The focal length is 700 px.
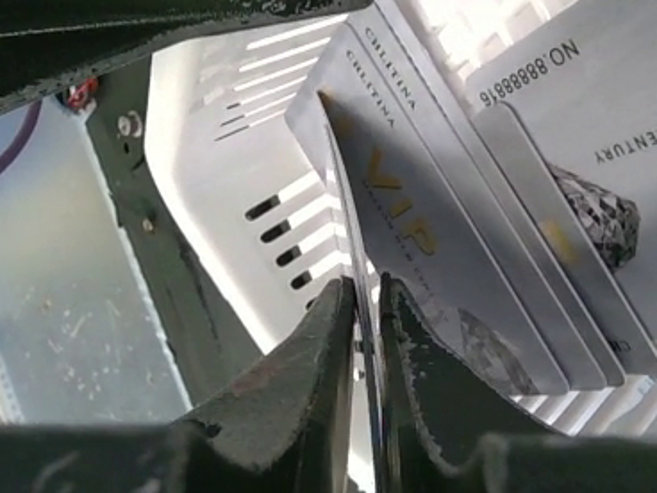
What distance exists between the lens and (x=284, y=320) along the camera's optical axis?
7.53 inches

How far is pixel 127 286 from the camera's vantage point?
419 mm

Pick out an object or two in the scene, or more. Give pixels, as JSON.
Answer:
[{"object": "credit cards", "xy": [529, 256]}]

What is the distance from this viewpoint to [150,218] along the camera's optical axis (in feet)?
1.22

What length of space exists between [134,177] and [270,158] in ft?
0.69

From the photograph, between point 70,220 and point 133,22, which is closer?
point 133,22

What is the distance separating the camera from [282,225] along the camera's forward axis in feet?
0.64

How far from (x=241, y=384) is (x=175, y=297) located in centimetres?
29.0

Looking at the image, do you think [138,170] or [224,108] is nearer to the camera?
[224,108]

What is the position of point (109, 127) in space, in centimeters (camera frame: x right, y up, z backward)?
(-11.7, 6.4, -38.3)

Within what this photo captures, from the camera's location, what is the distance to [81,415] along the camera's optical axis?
54.4cm

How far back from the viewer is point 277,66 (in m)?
0.15

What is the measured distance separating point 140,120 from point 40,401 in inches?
14.08

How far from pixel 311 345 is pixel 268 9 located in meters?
0.05

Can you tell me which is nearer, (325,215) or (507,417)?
(507,417)

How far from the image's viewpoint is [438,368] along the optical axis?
9.5 cm

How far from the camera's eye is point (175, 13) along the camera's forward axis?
9.4 centimetres

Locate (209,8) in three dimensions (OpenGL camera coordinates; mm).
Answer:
(-16, 32, -93)
